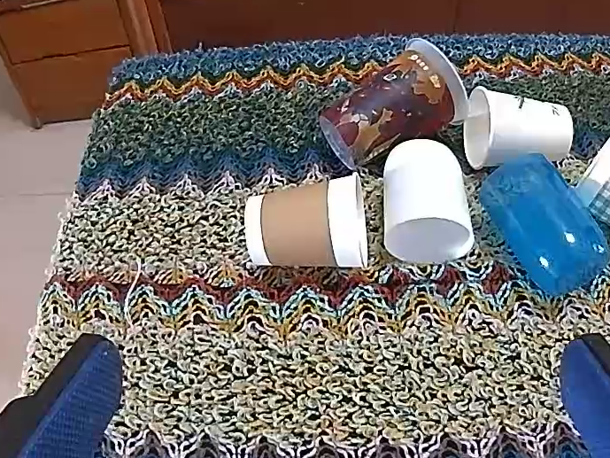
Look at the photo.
If the cup stays put and the blue tumbler is nudged so they touch, which way is the blue tumbler nudged, right or left, as the camera sees it? left
Which should a helper touch first if told to work through the objects from left to right in this photo, the blue tumbler or the cup? the cup
